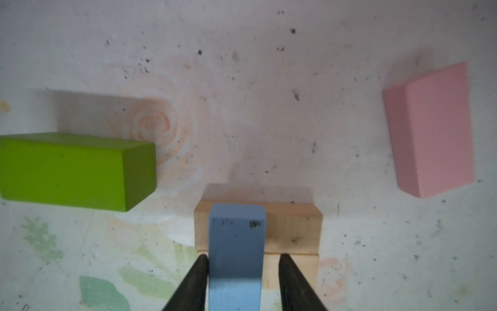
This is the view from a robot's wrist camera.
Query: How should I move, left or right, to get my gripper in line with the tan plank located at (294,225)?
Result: My answer: right.
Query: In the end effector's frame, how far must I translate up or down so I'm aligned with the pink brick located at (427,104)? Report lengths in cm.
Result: The gripper's vertical error to the pink brick located at (427,104), expressed in its own frame, is 7.4 centimetres up.
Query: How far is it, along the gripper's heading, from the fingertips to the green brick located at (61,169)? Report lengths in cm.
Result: About 1.0 centimetres along the axis.
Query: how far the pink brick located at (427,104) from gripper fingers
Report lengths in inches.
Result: 4.8 inches in a straight line.
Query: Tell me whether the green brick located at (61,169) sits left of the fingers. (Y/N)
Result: Y
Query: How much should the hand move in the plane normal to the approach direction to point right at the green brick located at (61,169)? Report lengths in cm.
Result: Go 8.2 centimetres to the left and 5.0 centimetres up.
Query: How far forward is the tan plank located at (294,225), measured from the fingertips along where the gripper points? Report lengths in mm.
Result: 14 millimetres or so.
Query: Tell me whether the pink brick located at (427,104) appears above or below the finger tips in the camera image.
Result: In the camera image, the pink brick located at (427,104) is above the finger tips.
